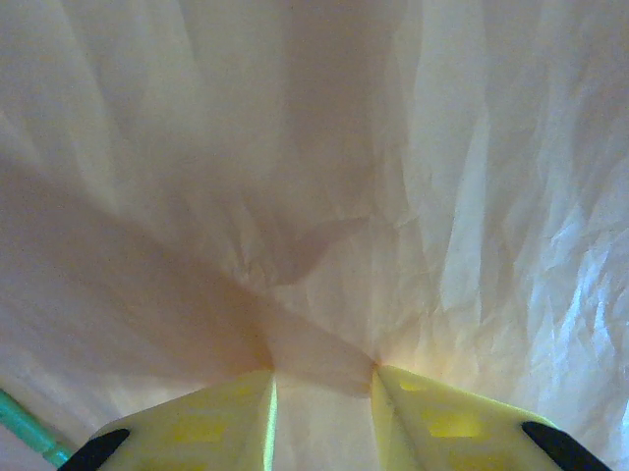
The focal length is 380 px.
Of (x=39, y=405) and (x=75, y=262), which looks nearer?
(x=75, y=262)

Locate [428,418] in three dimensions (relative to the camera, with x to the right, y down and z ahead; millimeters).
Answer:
(21, 34, 71)

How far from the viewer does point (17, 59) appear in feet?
0.209

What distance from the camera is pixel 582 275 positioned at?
78mm

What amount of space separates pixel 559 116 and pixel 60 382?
0.131m

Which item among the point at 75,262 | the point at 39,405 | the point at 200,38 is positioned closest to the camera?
the point at 200,38

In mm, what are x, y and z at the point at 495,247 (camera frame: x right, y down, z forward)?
(36, 2, 76)

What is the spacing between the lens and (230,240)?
7.9cm

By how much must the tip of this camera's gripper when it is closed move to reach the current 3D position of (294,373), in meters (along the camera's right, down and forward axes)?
(-0.008, -0.002, 0.003)

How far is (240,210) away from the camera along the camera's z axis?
0.075 meters

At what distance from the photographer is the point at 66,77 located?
65 mm

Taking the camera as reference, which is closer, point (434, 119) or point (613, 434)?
point (434, 119)

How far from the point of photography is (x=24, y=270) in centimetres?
8.5

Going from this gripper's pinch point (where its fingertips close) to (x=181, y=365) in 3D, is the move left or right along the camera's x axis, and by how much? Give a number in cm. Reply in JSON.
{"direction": "left", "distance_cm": 3.6}

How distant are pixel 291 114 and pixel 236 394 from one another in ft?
0.182

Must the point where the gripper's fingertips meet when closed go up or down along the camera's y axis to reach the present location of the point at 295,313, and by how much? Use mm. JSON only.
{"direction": "up", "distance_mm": 19}

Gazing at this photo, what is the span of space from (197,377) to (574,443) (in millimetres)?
81

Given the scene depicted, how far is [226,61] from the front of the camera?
0.205 ft

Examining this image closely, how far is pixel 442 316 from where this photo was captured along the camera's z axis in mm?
85

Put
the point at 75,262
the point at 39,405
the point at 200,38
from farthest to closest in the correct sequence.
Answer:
the point at 39,405 → the point at 75,262 → the point at 200,38

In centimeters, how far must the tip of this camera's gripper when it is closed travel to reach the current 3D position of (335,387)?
0.6

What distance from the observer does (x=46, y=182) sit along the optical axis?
0.244 feet

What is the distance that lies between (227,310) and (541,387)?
7.9cm

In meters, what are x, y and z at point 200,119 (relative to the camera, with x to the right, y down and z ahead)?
(-0.021, -0.021, 0.067)

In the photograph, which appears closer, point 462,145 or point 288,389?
point 462,145

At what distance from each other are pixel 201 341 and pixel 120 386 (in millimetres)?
30
